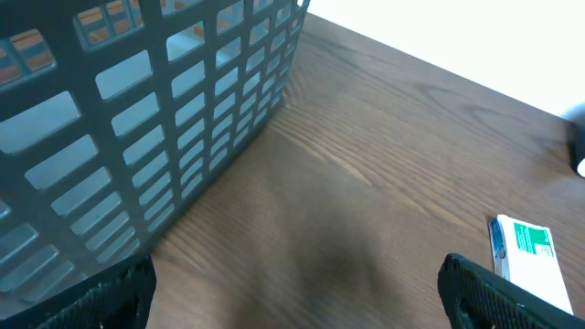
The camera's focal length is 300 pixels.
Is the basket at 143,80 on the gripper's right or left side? left
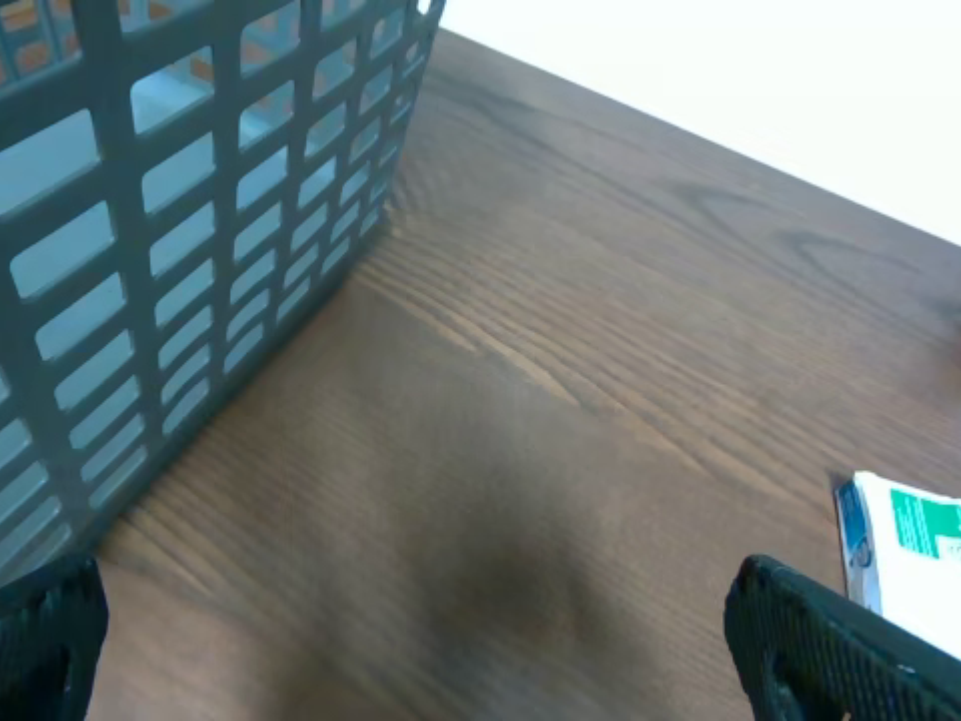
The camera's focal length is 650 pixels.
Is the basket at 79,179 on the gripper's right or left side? left
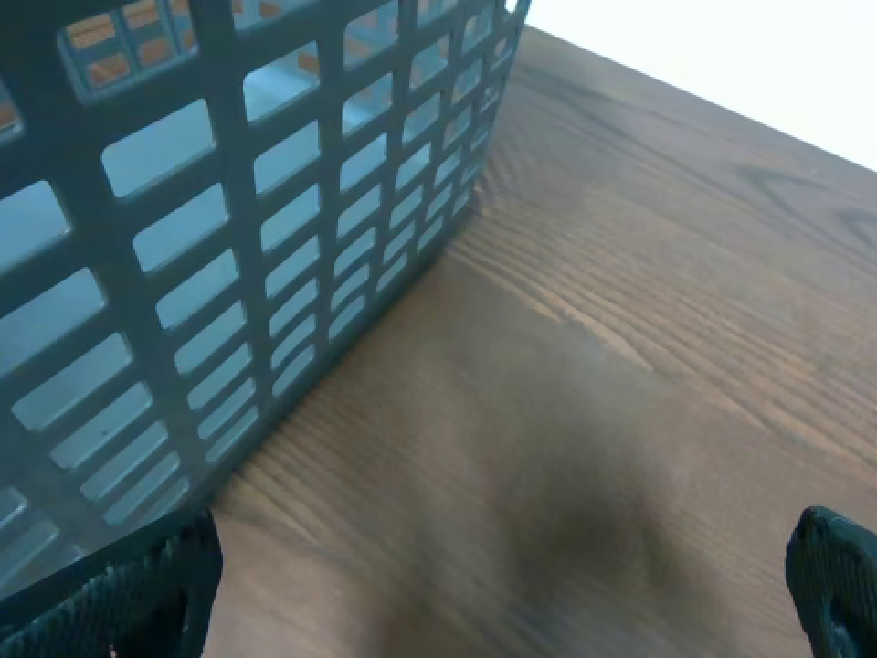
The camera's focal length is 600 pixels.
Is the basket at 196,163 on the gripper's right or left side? left
